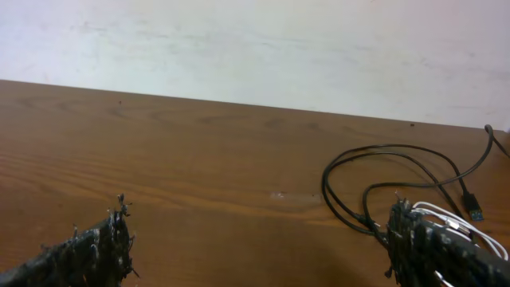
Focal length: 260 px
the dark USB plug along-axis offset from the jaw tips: 22 cm
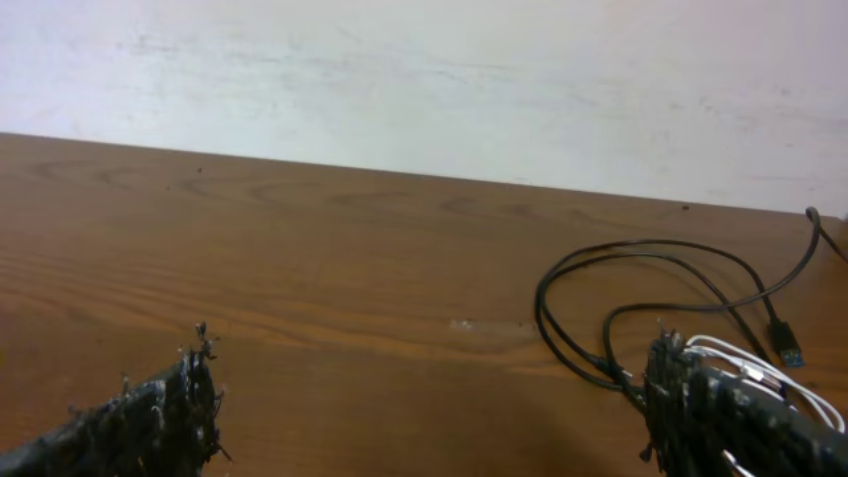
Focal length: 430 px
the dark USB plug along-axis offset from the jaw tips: 22 cm
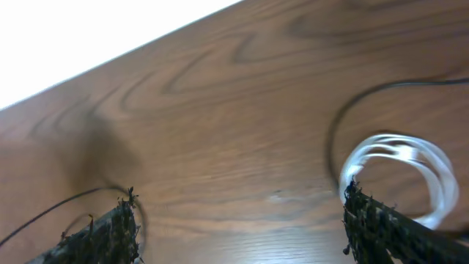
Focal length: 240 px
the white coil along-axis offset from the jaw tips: 17 cm
